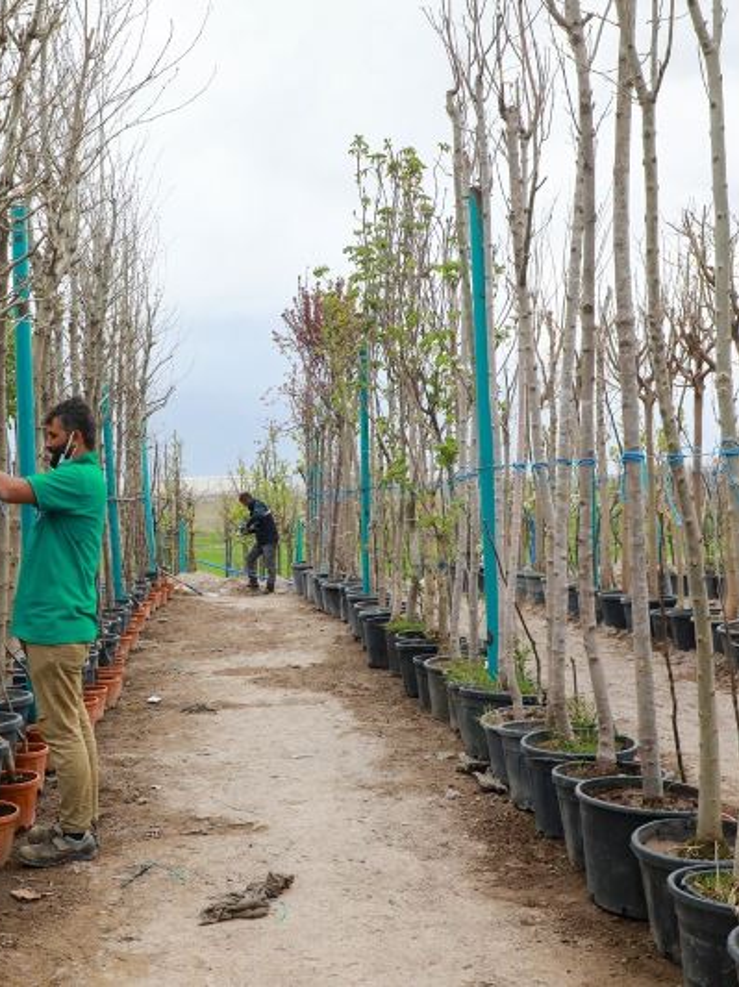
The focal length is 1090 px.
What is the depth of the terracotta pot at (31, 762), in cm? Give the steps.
Edges: (41, 739), (41, 784)
Physical size ≈ 21.6 cm
Size in pixels = 784 - 739 = 45 px
Distance = focal length * physical size / size in pixels = 1090 * 21.6 / 45 = 523.2 cm
